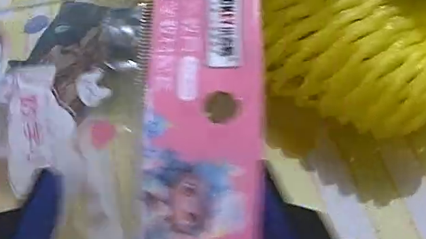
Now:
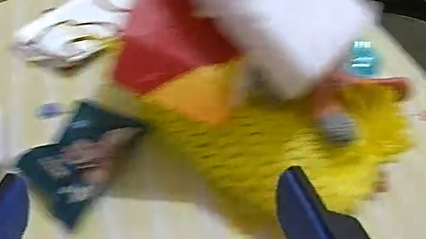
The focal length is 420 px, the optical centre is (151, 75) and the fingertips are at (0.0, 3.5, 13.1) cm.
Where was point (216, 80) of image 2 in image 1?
out of view
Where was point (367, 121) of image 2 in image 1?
out of view
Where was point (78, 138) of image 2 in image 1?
[57, 44]
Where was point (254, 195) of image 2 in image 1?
[298, 90]
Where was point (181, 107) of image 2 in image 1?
out of view
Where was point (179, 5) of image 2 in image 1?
out of view
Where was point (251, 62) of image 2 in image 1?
out of view
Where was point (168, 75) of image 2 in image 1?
out of view
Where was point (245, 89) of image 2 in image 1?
out of view
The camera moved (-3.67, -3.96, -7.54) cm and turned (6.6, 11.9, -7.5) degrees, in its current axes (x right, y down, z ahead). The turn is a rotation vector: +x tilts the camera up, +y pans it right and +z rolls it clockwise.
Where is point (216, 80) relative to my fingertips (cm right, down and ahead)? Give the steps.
In image 1: out of view, so can't triangulate
Depth by eye ≈ 21.8 cm
Right of the camera = (x - centre x) · depth / focal length = (216 - 151) · 21.8 / 420 = 3.4 cm
Down from the camera = (y - centre y) · depth / focal length = (80 - 75) · 21.8 / 420 = 0.3 cm
From the fingertips = (right, down, depth) - fingertips = (3.4, 0.3, 21.8) - (0.0, 3.5, 13.1) = (3.4, -3.2, 8.7) cm
Would the fingertips close on that exact spot? no
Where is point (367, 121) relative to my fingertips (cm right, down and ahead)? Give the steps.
In image 1: out of view, so can't triangulate
Depth by eye ≈ 23.8 cm
Right of the camera ≈ 13.6 cm
Down from the camera ≈ 2.9 cm
From the fingertips = (right, down, depth) - fingertips = (13.6, 2.9, 23.8) - (0.0, 3.5, 13.1) = (13.6, -0.6, 10.7) cm
Would the fingertips close on that exact spot? no
